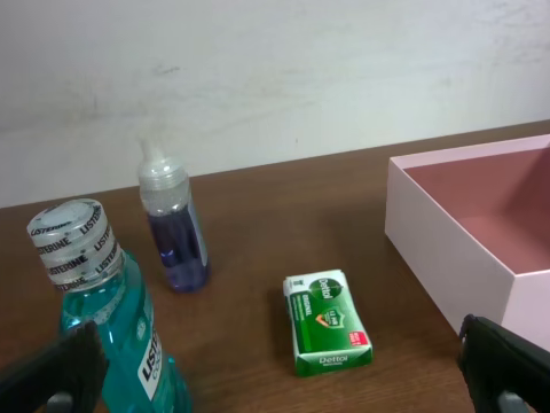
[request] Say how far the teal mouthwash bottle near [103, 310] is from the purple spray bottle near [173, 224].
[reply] 16.6 centimetres.
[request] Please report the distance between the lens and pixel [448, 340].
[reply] 28.8 centimetres.
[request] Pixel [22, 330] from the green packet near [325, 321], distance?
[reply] 28.6 centimetres.
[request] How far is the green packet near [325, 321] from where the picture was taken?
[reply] 28.4 centimetres.
